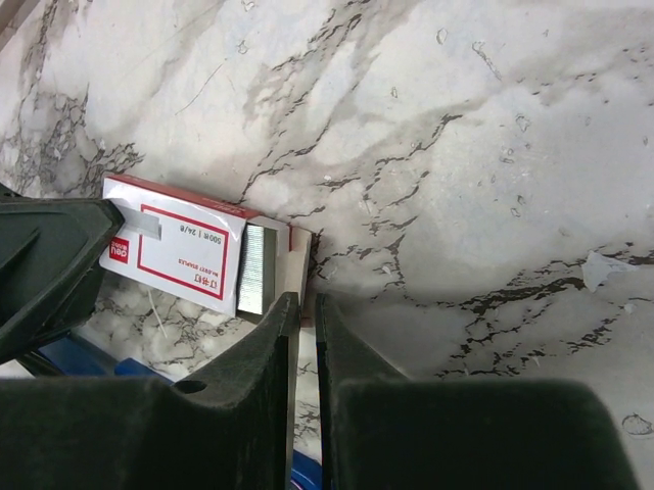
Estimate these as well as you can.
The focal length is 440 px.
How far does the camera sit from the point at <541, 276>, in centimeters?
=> I'd estimate 11.0 centimeters.
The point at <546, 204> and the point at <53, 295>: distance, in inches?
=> Best guess: 7.2 inches.
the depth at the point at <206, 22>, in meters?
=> Depth: 0.166 meters.
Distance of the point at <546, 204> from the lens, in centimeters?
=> It's roughly 10.6 centimeters from the lens.
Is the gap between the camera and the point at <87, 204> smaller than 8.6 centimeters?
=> no
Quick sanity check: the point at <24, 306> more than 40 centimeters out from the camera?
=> no
